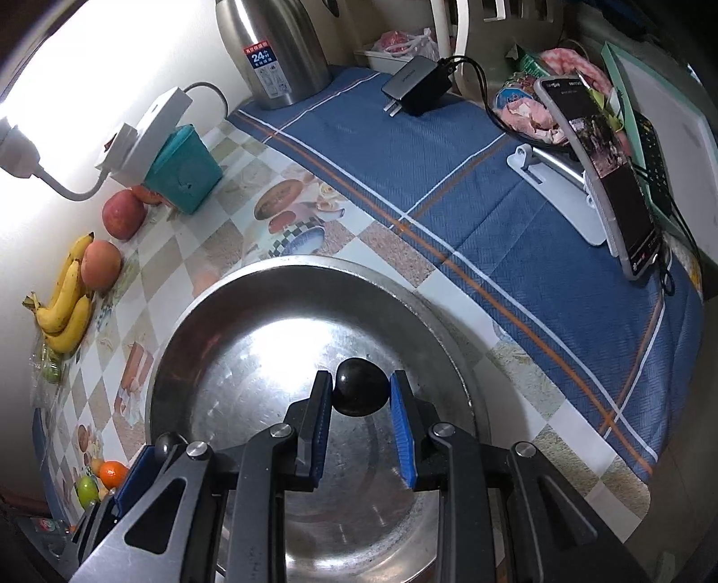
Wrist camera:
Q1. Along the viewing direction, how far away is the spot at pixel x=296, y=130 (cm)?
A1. 27.5

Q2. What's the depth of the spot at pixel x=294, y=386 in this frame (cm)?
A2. 17.5

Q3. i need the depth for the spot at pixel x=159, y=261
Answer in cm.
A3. 25.5

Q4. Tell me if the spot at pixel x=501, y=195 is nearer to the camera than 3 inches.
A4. No.

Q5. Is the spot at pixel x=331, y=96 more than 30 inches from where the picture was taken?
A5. No.

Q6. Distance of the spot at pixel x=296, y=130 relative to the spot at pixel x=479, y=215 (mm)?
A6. 237

